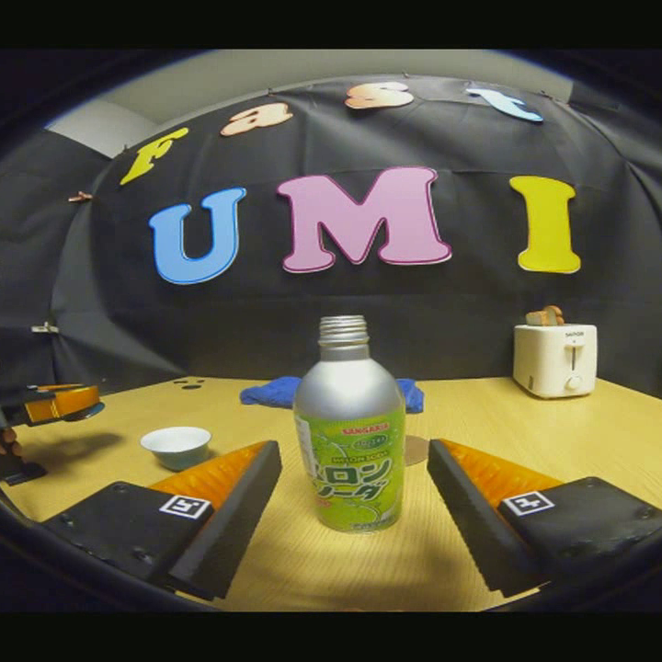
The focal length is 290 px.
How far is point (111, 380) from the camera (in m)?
0.61
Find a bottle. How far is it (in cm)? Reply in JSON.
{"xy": [348, 401], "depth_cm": 14.4}
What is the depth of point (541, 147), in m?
0.47
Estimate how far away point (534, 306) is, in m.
0.56
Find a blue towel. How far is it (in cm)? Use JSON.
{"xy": [274, 393], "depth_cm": 55.0}
